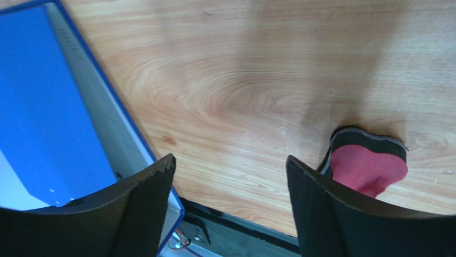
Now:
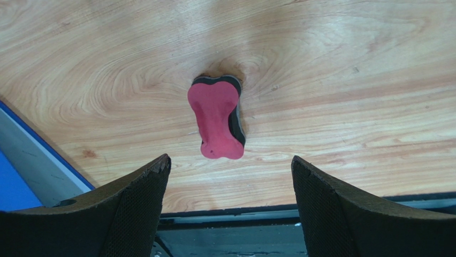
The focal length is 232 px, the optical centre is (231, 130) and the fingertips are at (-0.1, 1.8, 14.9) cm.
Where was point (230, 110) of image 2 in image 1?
[382, 187]
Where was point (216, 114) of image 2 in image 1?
[356, 180]
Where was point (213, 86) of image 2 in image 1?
[376, 155]
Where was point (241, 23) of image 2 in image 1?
out of view
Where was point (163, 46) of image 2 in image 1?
[325, 78]
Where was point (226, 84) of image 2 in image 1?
[396, 160]
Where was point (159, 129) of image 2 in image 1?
[262, 151]
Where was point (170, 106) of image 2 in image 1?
[289, 137]
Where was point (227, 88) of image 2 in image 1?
[395, 164]
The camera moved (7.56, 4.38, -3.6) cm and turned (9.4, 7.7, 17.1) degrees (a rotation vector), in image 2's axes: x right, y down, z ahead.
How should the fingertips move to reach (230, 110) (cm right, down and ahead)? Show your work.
Match in image 1: (382, 187)
Lens distortion: small
Without the rotation = (382, 187) rotated by (-9.4, -7.7, -17.1) degrees = (361, 181)
Disparity in x = 361 − 230 = 131 px
Pixels from centre = 361 − 231 = 130 px
Depth = (focal length × move right − pixels from centre × move ahead) / disparity = (232 × 7.56 − 130 × (-3.6)) / 131 = (1753.92 − (-468)) / 131 = 2221.92 / 131 = 17.0 cm
Right of the camera = (x − centre x) × depth / focal length = (230 − 231) × 17.0 / 232 = -0.1 cm
Down from the camera = (y − centre y) × depth / focal length = (110 − 130) × 17.0 / 232 = -1.5 cm
Offset = (right, down, depth) − fingertips = (-0.1, -1.5, 17.0) − (-0.1, 1.8, 14.9) = (0.0, -3.3, 2.1) cm
Is that point where the fingertips would close? no
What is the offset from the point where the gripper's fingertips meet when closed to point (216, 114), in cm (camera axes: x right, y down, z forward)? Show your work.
Match in image 1: (356, 180)
Lens distortion: small
Without the rotation = (356, 180) rotated by (-9.4, -7.7, -17.1) degrees = (336, 182)
Disparity in x = 336 − 216 = 120 px
Pixels from centre = 336 − 231 = 105 px
Depth = (focal length × move right − pixels from centre × move ahead) / disparity = (232 × 7.56 − 105 × (-3.6)) / 120 = (1753.92 − (-378)) / 120 = 2131.92 / 120 = 17.8 cm
Right of the camera = (x − centre x) × depth / focal length = (216 − 231) × 17.8 / 232 = -1.2 cm
Down from the camera = (y − centre y) × depth / focal length = (114 − 130) × 17.8 / 232 = -1.2 cm
Offset = (right, down, depth) − fingertips = (-1.2, -1.2, 17.8) − (-0.1, 1.8, 14.9) = (-1.1, -3.0, 2.9) cm
Is that point where the fingertips would close? no
